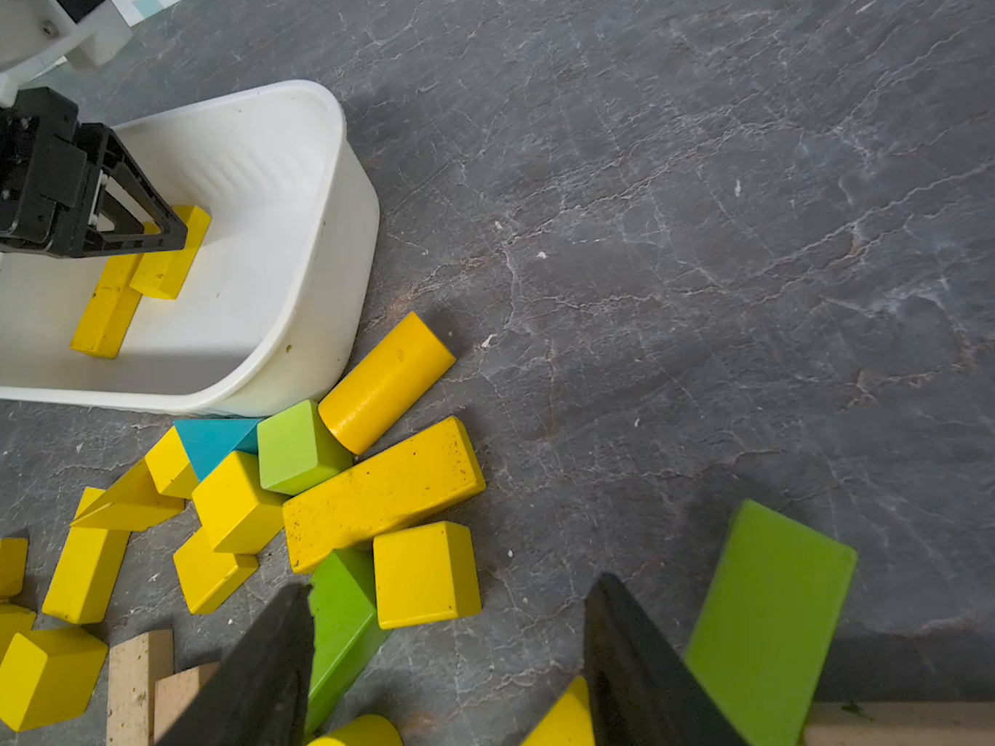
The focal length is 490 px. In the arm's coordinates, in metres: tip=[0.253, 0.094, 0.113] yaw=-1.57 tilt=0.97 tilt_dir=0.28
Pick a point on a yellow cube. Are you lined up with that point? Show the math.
Yellow cube: pixel (424, 574)
Spot straight below the gripper: (549, 612)
Error right in the image ≈ -0.038 m
Error up in the image ≈ 0.011 m
Image right, in the arm's axes = (cos(yaw), sin(yaw)) = (cos(-1.57), sin(-1.57)) = (0.001, -1.000)
Image up, in the arm's axes = (-sin(yaw), cos(yaw)) = (1.000, 0.001)
Move = error right * image right + error up * image up = -0.038 * (0.001, -1.000) + 0.011 * (1.000, 0.001) = (0.011, 0.038) m
Target = tip + move = (0.253, 0.094) + (0.011, 0.038) = (0.264, 0.132) m
Length of the move = sqrt(0.011^2 + 0.038^2) = 0.040 m
Lined up (within 0.02 m)? 0.040 >= 0.02, so no
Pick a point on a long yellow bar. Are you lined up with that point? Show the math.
Long yellow bar: pixel (108, 314)
Spot straight below the gripper: (549, 612)
Error right in the image ≈ -0.273 m
Error up in the image ≈ 0.158 m
Image right, in the arm's axes = (cos(yaw), sin(yaw)) = (cos(-1.57), sin(-1.57)) = (0.001, -1.000)
Image up, in the arm's axes = (-sin(yaw), cos(yaw)) = (1.000, 0.001)
Move = error right * image right + error up * image up = -0.273 * (0.001, -1.000) + 0.158 * (1.000, 0.001) = (0.158, 0.273) m
Target = tip + move = (0.253, 0.094) + (0.158, 0.273) = (0.411, 0.367) m
Length of the move = sqrt(0.158^2 + 0.273^2) = 0.315 m
Lined up (within 0.02 m)? 0.315 >= 0.02, so no
